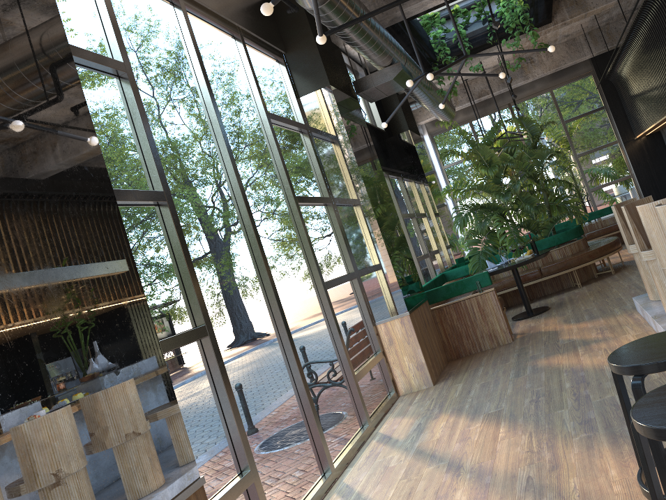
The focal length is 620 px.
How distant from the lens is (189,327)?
3636mm

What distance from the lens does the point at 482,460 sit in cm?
384

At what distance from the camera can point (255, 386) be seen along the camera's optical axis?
408 cm

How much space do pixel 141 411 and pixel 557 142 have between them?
1272cm

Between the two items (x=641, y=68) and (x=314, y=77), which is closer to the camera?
(x=314, y=77)

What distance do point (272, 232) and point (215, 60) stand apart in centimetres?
149

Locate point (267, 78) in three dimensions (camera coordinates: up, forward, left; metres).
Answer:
(1.69, 6.07, 0.65)

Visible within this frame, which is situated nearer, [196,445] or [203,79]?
[196,445]

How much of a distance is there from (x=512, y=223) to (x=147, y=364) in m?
8.70

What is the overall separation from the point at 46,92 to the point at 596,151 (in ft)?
42.0

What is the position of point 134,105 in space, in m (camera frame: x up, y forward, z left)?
(0.86, 3.74, 1.17)

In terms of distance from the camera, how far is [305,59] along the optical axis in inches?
256

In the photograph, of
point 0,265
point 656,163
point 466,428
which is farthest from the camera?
point 656,163

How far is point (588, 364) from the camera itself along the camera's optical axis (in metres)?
5.00

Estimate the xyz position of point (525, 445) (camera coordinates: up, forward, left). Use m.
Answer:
(-1.20, 3.81, -1.18)

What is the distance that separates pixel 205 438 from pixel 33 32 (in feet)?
7.03

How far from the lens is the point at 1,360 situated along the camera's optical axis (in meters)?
1.96

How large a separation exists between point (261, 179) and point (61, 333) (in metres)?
3.11

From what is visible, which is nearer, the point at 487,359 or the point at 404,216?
the point at 487,359

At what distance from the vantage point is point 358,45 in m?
6.22

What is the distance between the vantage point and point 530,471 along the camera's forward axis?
11.2 ft

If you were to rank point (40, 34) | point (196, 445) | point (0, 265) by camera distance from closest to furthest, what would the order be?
point (0, 265)
point (40, 34)
point (196, 445)

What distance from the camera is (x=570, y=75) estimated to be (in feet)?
42.9
